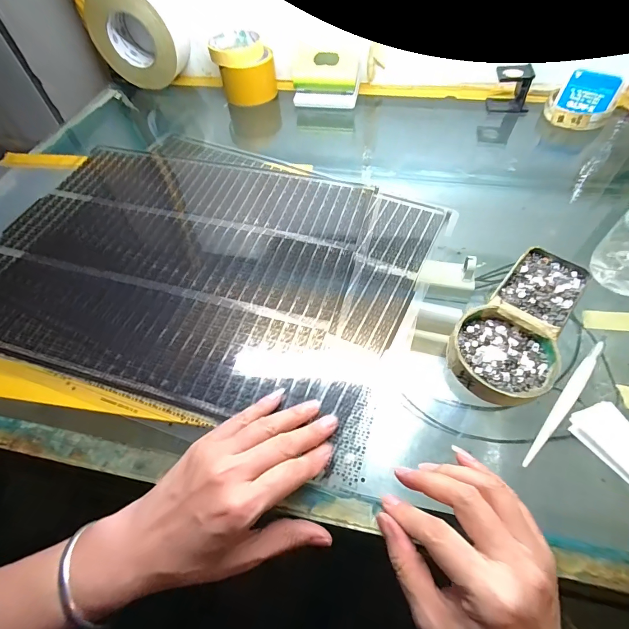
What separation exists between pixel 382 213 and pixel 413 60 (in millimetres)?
353

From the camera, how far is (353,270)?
0.367 meters

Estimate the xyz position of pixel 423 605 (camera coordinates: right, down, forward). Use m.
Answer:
(0.063, 0.168, 0.203)

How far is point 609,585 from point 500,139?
1.941 ft

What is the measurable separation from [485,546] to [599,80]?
0.594 m

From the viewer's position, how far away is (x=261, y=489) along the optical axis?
21.7cm

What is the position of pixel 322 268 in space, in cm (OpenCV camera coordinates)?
(0.9, -4.8, 37.0)

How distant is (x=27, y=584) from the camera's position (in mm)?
212

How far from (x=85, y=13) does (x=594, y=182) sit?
890 mm

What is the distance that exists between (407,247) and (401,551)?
279mm

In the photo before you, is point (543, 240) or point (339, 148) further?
point (339, 148)

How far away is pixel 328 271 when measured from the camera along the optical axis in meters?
0.367

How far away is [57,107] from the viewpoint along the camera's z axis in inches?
32.26

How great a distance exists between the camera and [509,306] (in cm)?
30.9

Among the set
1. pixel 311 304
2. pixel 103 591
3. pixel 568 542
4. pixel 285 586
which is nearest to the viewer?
pixel 103 591

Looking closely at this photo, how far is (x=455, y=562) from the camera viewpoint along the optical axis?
7.56 inches

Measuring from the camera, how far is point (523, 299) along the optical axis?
0.325 meters

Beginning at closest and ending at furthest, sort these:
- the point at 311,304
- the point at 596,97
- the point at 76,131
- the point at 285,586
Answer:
1. the point at 311,304
2. the point at 285,586
3. the point at 596,97
4. the point at 76,131

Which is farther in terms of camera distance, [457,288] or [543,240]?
[543,240]

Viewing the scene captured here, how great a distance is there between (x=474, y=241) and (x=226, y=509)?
1.912 feet

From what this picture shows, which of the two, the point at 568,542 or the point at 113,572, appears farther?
the point at 568,542

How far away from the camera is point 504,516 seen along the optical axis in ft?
0.682

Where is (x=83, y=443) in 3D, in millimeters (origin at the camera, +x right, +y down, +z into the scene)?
(-189, 106, 288)
